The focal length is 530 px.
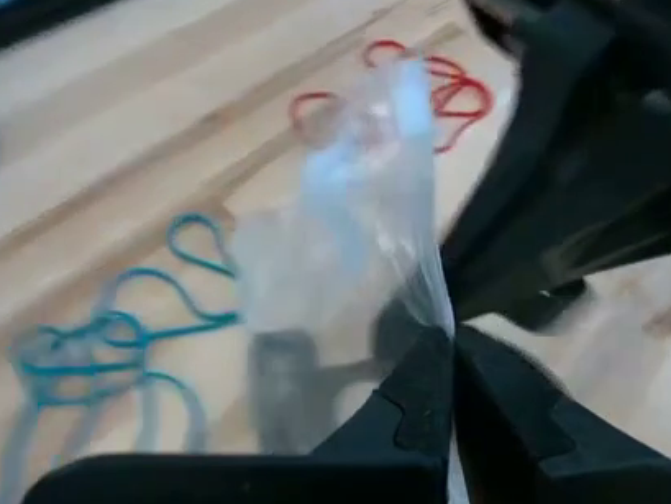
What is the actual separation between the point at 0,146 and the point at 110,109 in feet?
0.220

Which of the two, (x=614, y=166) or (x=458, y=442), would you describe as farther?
(x=614, y=166)

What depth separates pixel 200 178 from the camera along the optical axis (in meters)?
0.330

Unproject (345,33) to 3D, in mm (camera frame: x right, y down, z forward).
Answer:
(8, -166, 406)

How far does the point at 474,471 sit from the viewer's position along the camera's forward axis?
0.243 feet

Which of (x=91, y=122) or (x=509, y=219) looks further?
(x=91, y=122)

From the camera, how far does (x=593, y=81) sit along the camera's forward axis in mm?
127

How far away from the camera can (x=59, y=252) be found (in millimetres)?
301

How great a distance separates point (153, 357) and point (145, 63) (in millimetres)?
221

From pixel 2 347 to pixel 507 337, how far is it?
0.253 meters

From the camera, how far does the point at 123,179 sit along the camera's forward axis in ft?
1.080

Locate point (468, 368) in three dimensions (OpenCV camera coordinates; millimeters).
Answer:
(20, 18, 80)

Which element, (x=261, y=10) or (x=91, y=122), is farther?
(x=261, y=10)

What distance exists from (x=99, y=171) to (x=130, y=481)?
32.9 cm

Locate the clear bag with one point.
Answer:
(425,291)

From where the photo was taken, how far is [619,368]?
0.870 feet

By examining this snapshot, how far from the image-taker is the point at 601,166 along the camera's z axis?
12.1 centimetres

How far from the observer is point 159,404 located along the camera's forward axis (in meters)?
0.257
